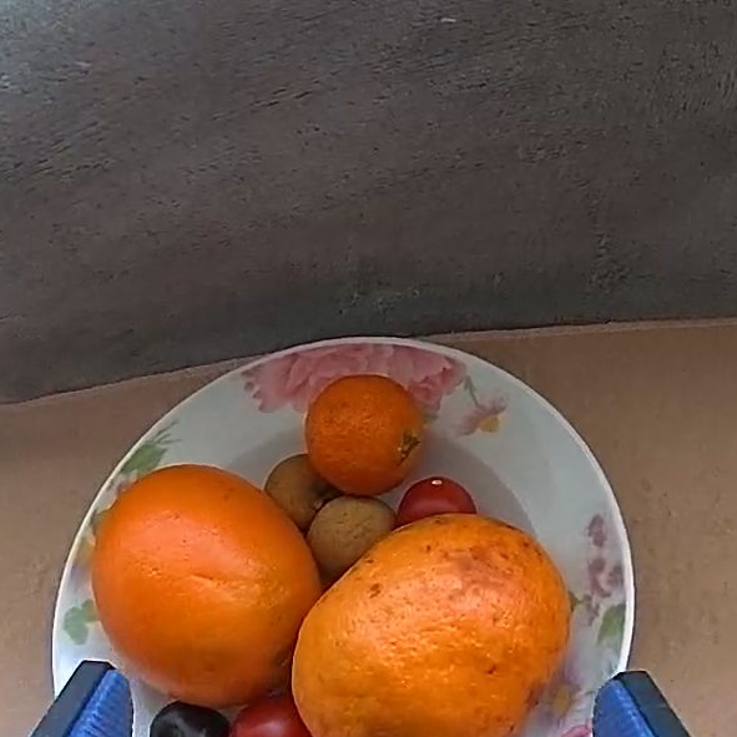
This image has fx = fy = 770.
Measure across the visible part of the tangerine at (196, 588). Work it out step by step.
True span ≈ 6.3 cm
Edge pixels: (160, 687), (238, 478)
Span in pixels = √((238 - 160)² + (687 - 478)²) = 223 px
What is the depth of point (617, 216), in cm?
20.6
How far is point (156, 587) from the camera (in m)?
0.196
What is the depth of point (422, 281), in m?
0.242
